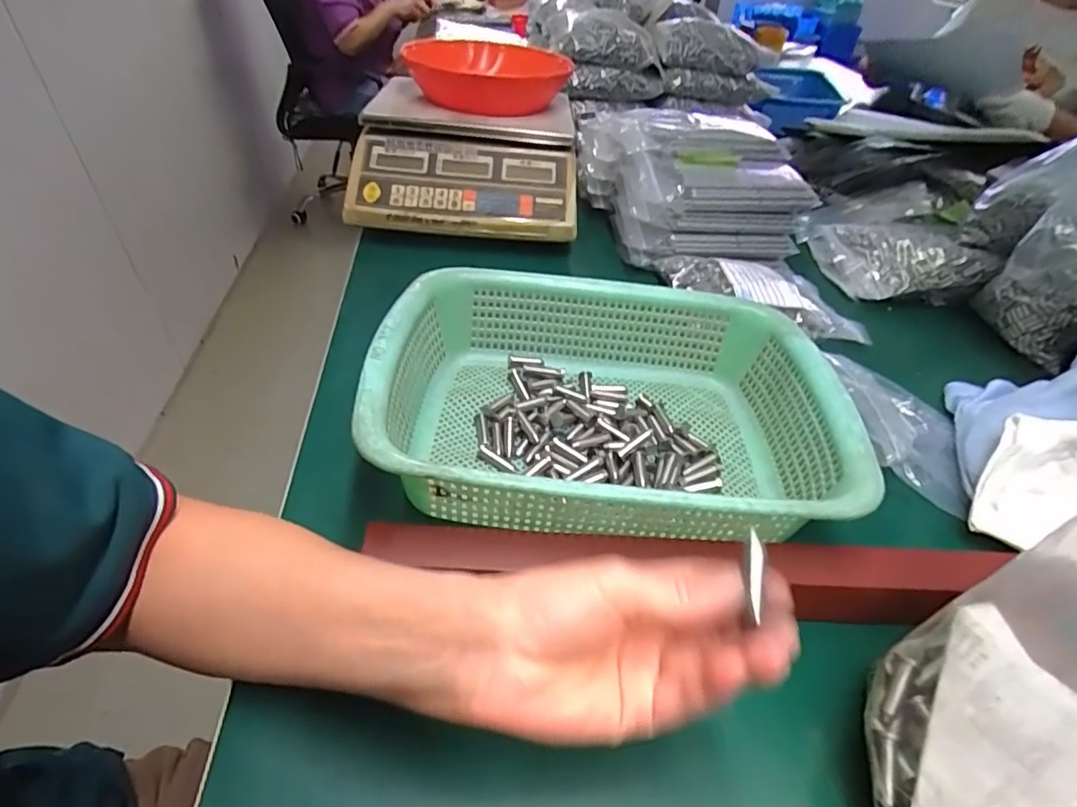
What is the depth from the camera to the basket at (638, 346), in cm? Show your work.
Edges: (350, 416), (878, 462)
Actual size parallel to the image plane ≈ 36.4 cm
Apparent size = √((878 - 350)² + (462 - 416)²) = 530 px
Focal length ≈ 540 px
Distance = focal length × actual size / apparent size = 540 × 36.4 / 530 = 37.1 cm
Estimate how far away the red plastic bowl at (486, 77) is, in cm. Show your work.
Edges: (400, 56), (573, 72)
Actual size parallel to the image plane ≈ 22.6 cm
Apparent size = √((573 - 400)² + (72 - 56)²) = 174 px
Distance = focal length × actual size / apparent size = 540 × 22.6 / 174 = 70.1 cm
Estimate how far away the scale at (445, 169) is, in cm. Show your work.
Edges: (354, 152), (576, 174)
Actual size parallel to the image plane ≈ 27.5 cm
Apparent size = √((576 - 354)² + (174 - 152)²) = 223 px
Distance = focal length × actual size / apparent size = 540 × 27.5 / 223 = 66.6 cm
